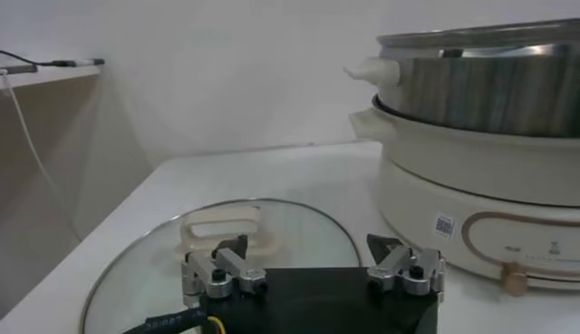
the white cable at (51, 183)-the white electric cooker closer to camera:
The white electric cooker.
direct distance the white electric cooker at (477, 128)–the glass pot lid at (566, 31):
3 in.
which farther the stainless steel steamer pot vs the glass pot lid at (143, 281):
The glass pot lid.
